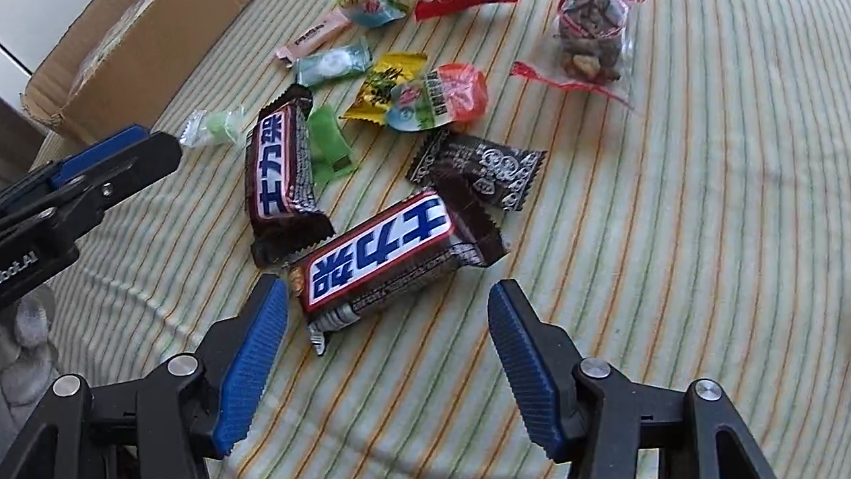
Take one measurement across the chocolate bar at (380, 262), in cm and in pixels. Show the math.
Actual size ≈ 6.8 cm
Endpoints: (301, 304), (483, 209)
Size in the image = √((483 − 301)² + (304 − 209)²) = 205 px
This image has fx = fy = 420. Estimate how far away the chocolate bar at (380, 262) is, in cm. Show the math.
Depth = focal length × actual size ÷ size in the image = 420 × 6.8 ÷ 205 = 13.9 cm
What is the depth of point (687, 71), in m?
0.147
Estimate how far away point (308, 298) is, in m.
0.133
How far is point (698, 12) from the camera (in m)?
0.158
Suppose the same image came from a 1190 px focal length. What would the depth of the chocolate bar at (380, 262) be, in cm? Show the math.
Depth = focal length × actual size ÷ size in the image = 1190 × 6.8 ÷ 205 = 39.5 cm
